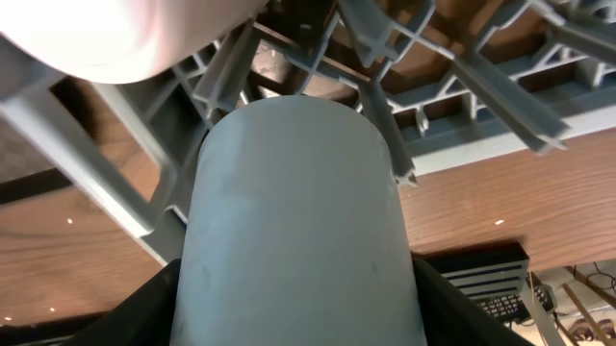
**How far is pixel (408, 106) from me, looking through this camera (millimetres)? No need to be exact.**
about 187 mm

**How far is pixel (498, 61) from me, looking through this camera (millimetres)? No need to be exact.**
about 182 mm

**How far is pixel (112, 17) from me, looking through this camera (millimetres)? No need to be exact.**
about 71 mm

**How far is pixel (129, 14) from me, looking through this camera (millimetres)? No need to be exact.**
about 70 mm

**How far is pixel (176, 229) from me, looking through this camera (millimetres)? No need to be exact.**
about 147 mm

**How far is pixel (69, 331) from me, looking through this camera (millimetres)? No need to be exact.**
about 389 mm

